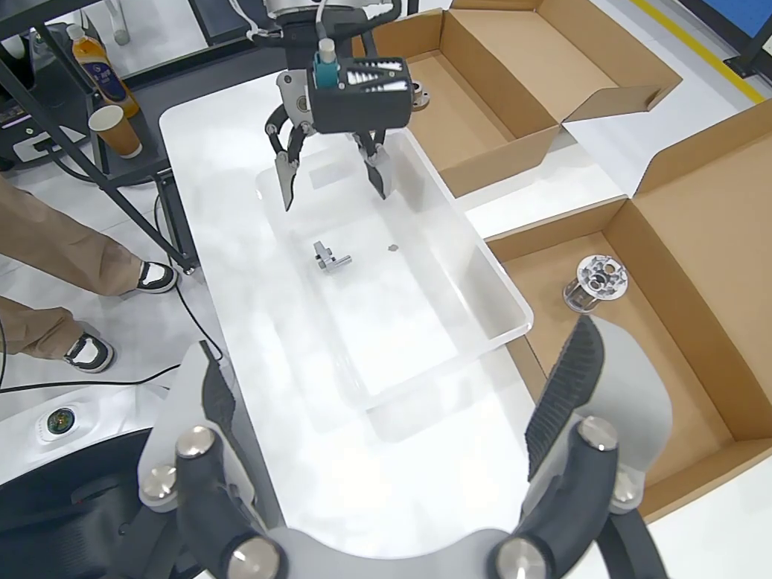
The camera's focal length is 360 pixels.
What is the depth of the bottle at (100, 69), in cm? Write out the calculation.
Physical span ≈ 22.6 cm
Endpoints: (68, 25), (134, 114)
Apparent span = √((134 − 68)² + (114 − 25)²) = 111 px
Depth = focal length × physical span ÷ apparent span = 360 × 22.6 ÷ 111 = 73.3 cm
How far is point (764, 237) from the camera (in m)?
0.374
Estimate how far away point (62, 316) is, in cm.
92.3
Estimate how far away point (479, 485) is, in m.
0.374
